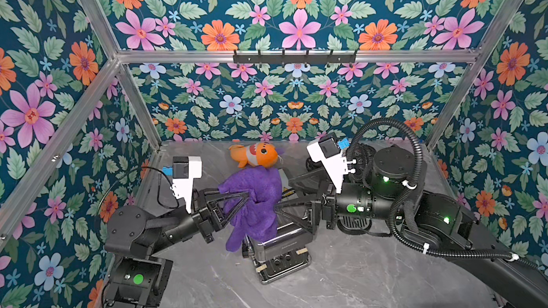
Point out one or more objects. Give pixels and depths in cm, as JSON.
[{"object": "black hook rail", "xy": [331, 58], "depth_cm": 93.3}]
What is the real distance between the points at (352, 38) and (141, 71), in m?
0.727
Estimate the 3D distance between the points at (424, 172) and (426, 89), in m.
0.828
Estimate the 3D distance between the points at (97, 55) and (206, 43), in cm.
33.3
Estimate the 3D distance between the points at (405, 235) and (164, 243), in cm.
38.8
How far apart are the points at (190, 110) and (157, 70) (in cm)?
18.6
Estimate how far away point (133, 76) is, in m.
1.021
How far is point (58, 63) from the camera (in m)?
0.737
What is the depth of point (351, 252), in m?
0.930
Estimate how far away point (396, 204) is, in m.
0.412
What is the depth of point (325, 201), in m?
0.446
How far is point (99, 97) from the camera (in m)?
0.839
